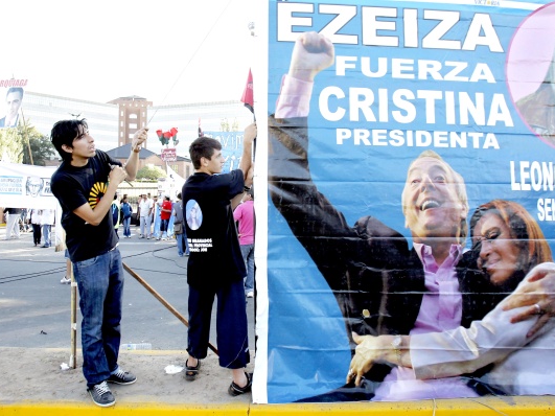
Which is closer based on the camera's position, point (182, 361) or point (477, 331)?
point (477, 331)

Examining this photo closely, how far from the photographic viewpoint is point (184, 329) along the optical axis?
5.67m

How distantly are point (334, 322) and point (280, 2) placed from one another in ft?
6.96

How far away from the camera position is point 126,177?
3.36 meters

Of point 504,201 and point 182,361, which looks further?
point 182,361

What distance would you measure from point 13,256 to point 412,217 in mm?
13262

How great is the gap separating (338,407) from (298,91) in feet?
6.61

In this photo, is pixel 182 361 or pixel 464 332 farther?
pixel 182 361

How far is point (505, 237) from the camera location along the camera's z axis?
3.08m

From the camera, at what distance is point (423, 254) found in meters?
3.02

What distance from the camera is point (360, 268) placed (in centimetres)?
298

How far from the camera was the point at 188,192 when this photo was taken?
3.12m

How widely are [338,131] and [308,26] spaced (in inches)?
28.1

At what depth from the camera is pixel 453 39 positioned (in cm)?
312

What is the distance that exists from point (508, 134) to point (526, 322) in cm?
126

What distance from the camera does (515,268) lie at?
121 inches

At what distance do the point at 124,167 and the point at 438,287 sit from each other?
2361 mm

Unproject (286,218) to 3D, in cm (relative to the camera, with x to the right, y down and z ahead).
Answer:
(6, 7, 296)

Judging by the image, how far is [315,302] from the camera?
2963 millimetres

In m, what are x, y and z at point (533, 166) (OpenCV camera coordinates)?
(1.74, -0.28, 3.14)

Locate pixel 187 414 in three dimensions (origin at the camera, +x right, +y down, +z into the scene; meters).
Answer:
(-0.55, 1.26, 2.76)
